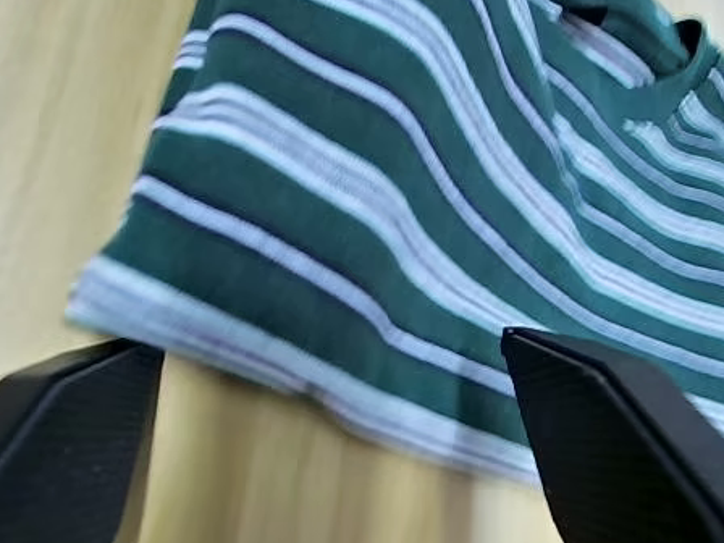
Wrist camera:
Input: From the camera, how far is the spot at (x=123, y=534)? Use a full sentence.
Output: The estimated depth of the spot at (x=123, y=534) from the camera is 8.5 cm.
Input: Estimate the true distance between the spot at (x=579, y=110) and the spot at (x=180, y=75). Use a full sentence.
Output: Going straight from the spot at (x=579, y=110) to the spot at (x=180, y=75) covers 12.6 cm.
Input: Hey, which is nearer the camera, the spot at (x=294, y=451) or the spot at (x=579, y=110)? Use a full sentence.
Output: Of the spot at (x=579, y=110) and the spot at (x=294, y=451), the one nearer the lens is the spot at (x=294, y=451).
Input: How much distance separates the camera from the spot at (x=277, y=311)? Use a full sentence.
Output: In this image, the depth of the spot at (x=277, y=311) is roughly 9.4 cm.
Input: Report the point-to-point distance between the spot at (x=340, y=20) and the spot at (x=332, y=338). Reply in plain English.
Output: Straight-line distance, the spot at (x=340, y=20) to the spot at (x=332, y=338): 7.2 cm.
